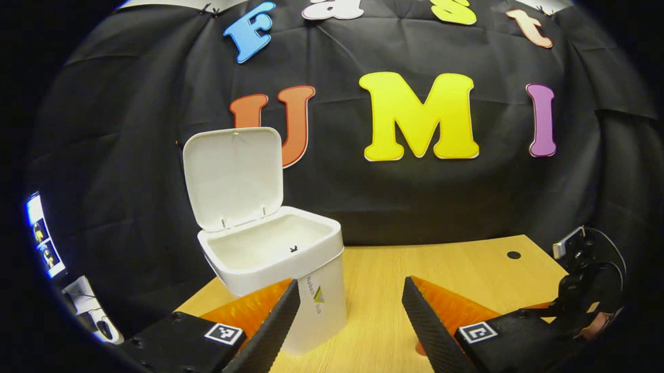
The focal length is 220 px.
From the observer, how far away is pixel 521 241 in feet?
1.695

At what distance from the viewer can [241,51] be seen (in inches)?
24.15

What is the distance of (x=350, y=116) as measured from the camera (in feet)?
1.955

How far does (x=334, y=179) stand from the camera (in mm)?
651

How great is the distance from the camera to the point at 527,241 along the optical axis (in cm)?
50.4

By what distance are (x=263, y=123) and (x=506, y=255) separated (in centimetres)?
92.0

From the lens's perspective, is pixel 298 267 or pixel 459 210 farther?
pixel 459 210

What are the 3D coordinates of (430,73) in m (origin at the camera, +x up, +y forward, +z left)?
(0.389, 0.510, -0.280)

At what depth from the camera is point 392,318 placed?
38.1 centimetres

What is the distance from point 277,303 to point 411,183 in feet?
1.885

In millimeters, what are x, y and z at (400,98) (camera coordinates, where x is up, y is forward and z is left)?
(290, 548, -188)

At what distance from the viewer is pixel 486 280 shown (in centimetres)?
41.9

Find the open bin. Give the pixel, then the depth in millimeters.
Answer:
[277, 261], 239 millimeters

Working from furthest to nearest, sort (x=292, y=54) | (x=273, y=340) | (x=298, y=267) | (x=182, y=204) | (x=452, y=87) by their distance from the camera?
(x=182, y=204) → (x=292, y=54) → (x=452, y=87) → (x=298, y=267) → (x=273, y=340)

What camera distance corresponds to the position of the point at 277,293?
0.117m

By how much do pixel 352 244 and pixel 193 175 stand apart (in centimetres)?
55.9

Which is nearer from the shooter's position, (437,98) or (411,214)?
(437,98)

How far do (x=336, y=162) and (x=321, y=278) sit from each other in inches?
16.38
